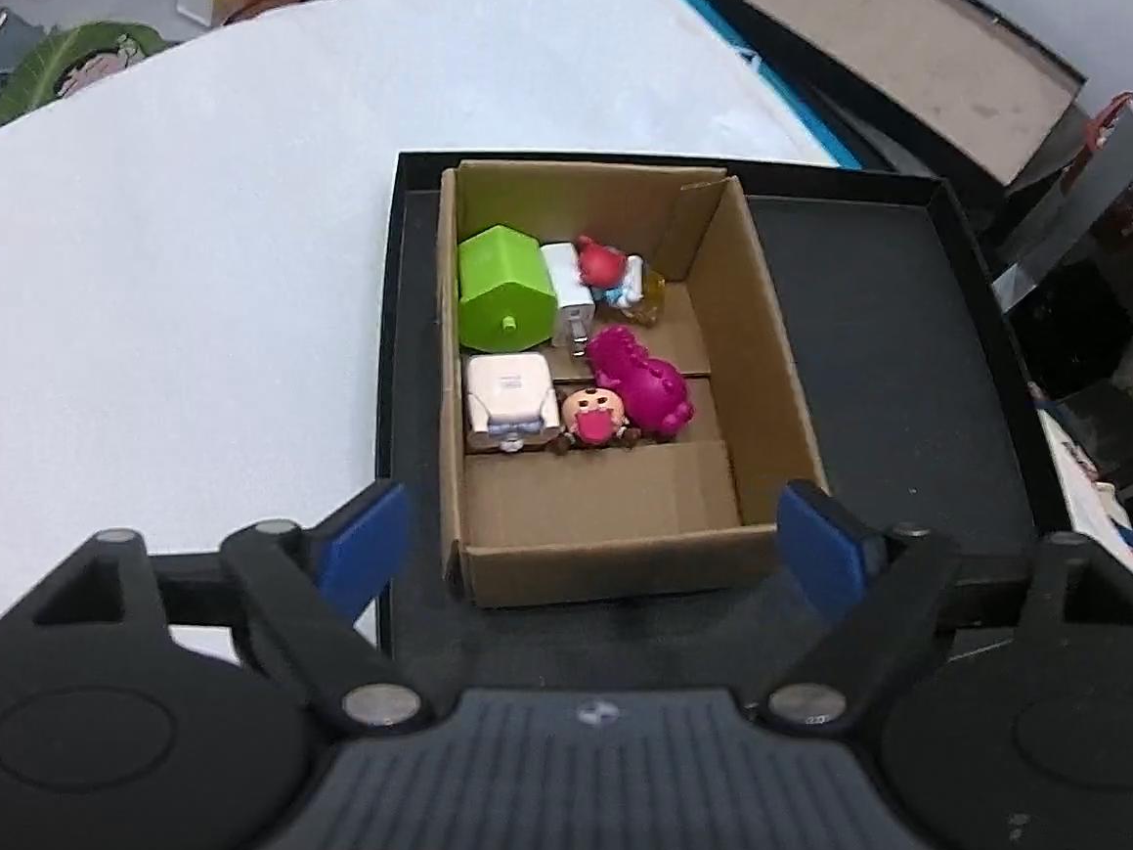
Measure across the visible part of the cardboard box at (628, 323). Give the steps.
Actual size ~ 21.8 cm
Opposite edges: (626, 166), (634, 594)
Size in pixels = sqrt((634 - 626)**2 + (594 - 166)**2) = 428 px
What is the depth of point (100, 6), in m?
1.162
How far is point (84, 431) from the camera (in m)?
0.344
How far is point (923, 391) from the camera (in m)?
0.466
